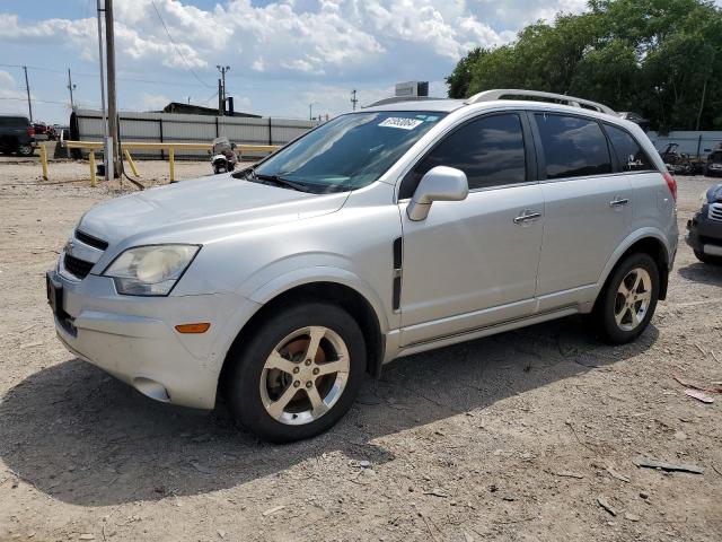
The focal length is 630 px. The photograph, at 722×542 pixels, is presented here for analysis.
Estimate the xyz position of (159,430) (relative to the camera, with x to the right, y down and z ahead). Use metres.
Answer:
(-1.07, 0.85, 3.34)

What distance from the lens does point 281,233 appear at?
3049 millimetres

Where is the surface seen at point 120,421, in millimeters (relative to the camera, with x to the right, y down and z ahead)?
(-1312, 821, 3416)

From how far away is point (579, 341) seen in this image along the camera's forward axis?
495 centimetres

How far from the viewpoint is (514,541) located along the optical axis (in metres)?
2.58

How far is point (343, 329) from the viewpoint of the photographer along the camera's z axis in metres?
3.22

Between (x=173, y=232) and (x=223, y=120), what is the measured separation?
3492cm

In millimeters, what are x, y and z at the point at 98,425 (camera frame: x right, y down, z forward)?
(-1410, 828, 3371)

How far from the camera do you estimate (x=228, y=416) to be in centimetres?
353

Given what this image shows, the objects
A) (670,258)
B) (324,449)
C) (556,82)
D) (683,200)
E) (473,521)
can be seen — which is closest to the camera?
(473,521)

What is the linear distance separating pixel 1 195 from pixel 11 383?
36.3 ft

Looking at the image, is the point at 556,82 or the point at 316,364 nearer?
the point at 316,364

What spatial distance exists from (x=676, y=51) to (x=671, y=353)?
3973 cm

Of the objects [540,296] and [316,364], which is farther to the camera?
[540,296]

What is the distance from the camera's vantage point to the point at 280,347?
310cm

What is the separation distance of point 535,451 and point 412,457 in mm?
671

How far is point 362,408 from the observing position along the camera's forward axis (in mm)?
3703

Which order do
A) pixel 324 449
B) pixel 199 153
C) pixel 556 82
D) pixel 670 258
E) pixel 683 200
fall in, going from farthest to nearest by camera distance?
pixel 556 82 > pixel 199 153 > pixel 683 200 > pixel 670 258 > pixel 324 449

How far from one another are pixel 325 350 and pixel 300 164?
4.41 feet

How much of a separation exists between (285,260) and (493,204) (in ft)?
4.79

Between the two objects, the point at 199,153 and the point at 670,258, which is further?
the point at 199,153

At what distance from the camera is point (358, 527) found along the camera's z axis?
2631mm

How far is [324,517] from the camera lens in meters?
2.69
